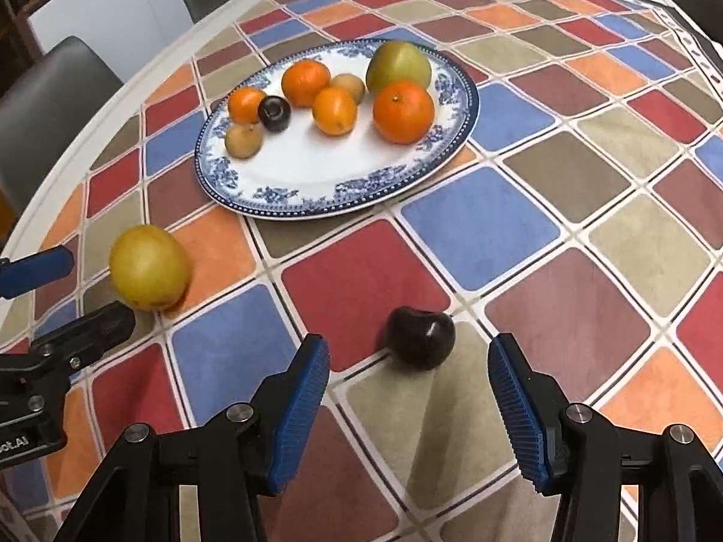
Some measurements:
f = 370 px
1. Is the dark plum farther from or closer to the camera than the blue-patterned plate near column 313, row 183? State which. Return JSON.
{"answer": "closer"}
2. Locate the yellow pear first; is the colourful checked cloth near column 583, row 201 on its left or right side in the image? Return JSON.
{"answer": "right"}
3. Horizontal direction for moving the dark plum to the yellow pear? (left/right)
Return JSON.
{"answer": "left"}
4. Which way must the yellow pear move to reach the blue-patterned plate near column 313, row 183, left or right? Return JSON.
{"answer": "right"}
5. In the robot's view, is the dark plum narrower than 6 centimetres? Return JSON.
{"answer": true}
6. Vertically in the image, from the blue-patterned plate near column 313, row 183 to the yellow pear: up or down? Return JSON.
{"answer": "down"}
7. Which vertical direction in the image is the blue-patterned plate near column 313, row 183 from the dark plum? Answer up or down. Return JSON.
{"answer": "up"}
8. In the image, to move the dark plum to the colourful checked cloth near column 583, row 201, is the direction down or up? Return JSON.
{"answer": "up"}
